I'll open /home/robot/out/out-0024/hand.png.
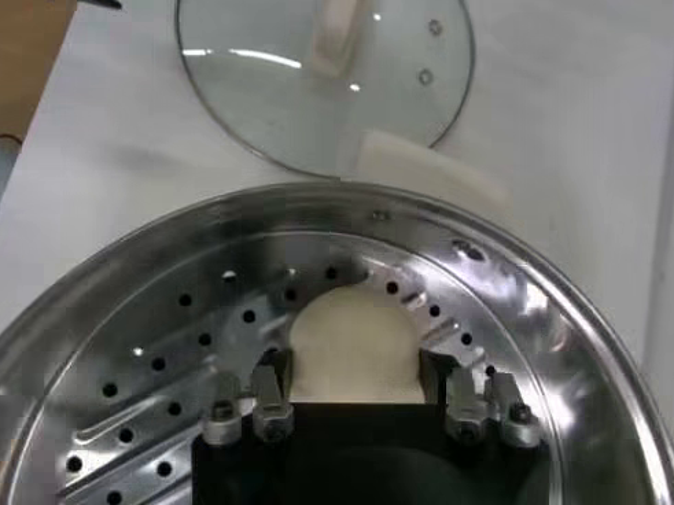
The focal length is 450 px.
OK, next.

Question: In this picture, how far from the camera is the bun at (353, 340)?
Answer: 23.3cm

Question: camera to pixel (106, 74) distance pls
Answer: 38.5cm

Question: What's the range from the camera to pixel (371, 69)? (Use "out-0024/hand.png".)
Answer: 42.7cm

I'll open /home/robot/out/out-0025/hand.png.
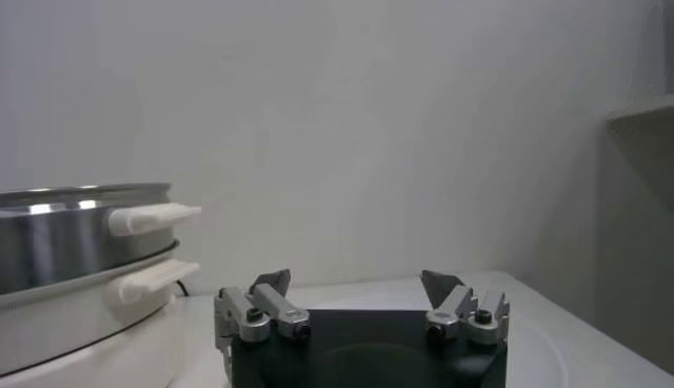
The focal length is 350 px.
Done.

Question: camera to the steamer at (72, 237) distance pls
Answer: 27.4cm

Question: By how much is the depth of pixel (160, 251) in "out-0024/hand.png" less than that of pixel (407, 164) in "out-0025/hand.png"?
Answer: 46.4cm

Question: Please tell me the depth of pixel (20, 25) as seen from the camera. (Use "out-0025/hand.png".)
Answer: 67.3cm

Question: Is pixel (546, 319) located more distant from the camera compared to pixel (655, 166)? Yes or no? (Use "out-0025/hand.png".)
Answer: No

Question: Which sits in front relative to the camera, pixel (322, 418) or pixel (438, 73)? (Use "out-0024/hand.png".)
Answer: Pixel (322, 418)

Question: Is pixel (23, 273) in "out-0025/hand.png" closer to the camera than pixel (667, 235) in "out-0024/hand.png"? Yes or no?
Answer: Yes

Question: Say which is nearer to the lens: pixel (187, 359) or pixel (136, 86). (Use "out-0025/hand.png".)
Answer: Pixel (187, 359)

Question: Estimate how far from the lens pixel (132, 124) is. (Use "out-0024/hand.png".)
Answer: 38.2cm

